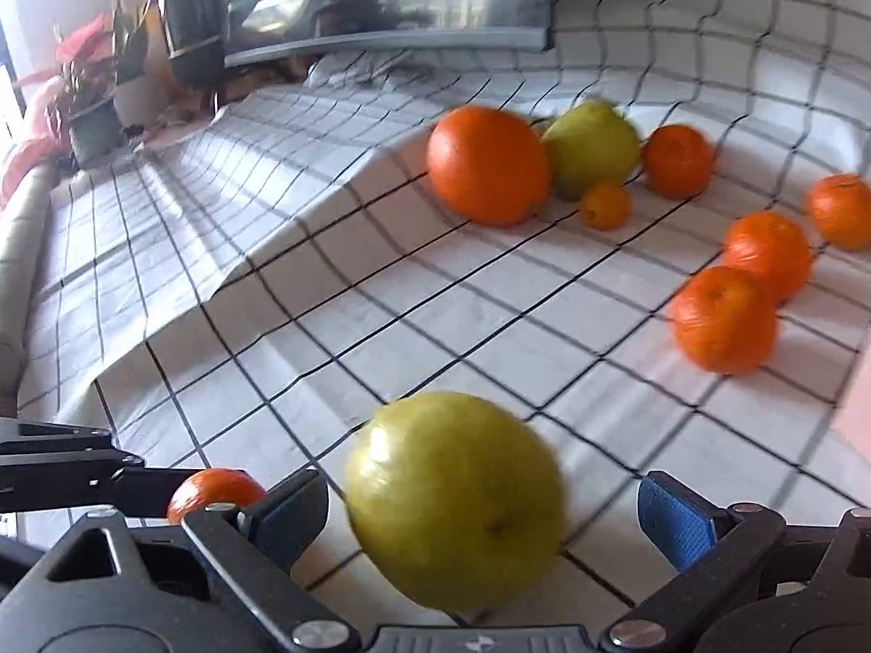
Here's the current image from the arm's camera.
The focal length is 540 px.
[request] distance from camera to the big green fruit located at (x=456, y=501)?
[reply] about 122 millimeters
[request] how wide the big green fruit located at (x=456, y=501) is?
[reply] about 63 millimeters
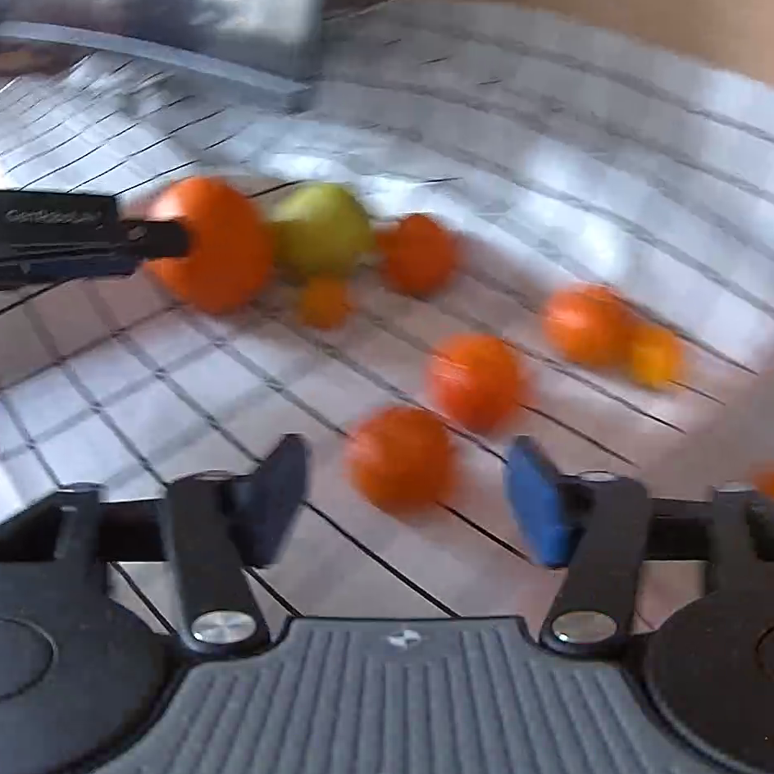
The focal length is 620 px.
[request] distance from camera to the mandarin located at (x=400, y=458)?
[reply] about 222 millimeters
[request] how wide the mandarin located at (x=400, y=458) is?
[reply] about 43 millimeters
